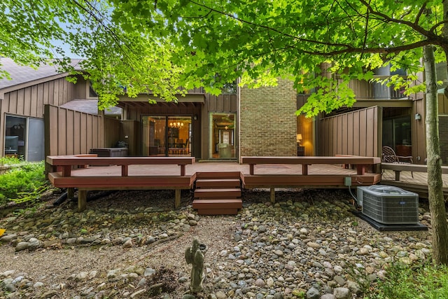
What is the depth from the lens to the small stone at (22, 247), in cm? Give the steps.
Edges: (15, 247), (29, 244)
Actual span parallel to the image plane ~ 23.7 cm
Apparent span = sqrt((29 - 15)**2 + (247 - 244)**2) = 14 px
Focal length ~ 190 px
Depth = focal length * actual span / apparent span = 190 * 23.7 / 14 = 321.6 cm
